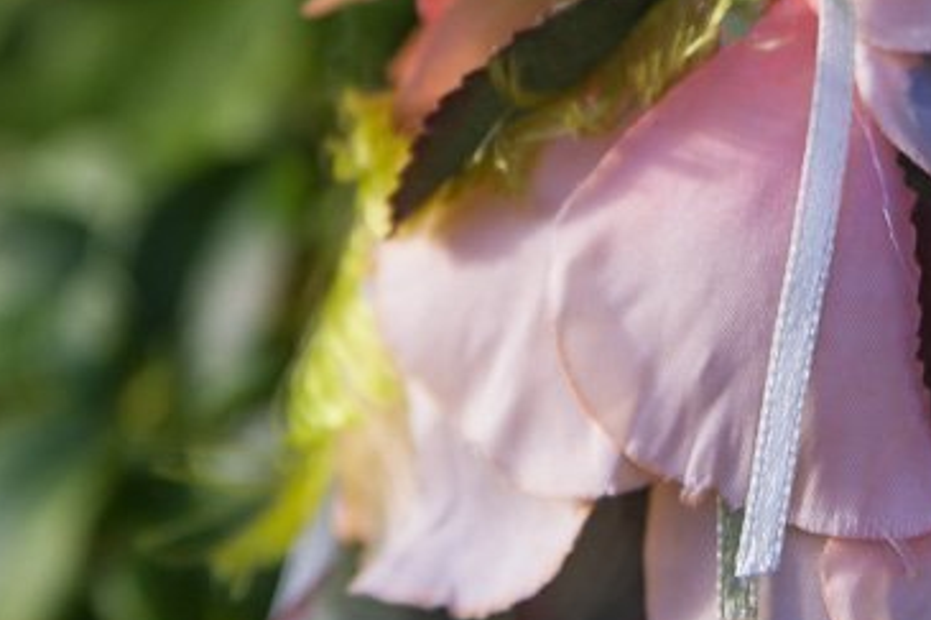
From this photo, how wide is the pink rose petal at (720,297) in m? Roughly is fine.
0.05
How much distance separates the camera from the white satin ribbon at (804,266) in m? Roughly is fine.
0.35
